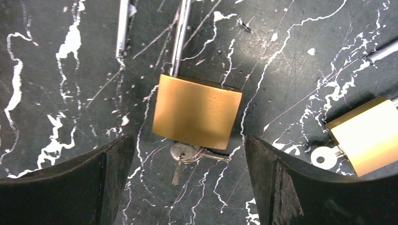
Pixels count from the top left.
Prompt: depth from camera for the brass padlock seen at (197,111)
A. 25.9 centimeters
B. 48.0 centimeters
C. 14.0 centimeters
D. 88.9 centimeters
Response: C.

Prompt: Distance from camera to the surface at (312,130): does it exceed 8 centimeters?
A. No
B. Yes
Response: B.

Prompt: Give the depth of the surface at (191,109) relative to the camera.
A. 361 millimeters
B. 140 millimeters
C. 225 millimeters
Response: B.

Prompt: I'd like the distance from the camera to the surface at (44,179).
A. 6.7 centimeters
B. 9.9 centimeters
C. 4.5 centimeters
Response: A.

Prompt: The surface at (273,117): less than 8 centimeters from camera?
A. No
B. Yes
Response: A.

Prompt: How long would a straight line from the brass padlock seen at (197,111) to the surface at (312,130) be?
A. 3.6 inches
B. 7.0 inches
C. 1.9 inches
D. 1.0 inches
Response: A.

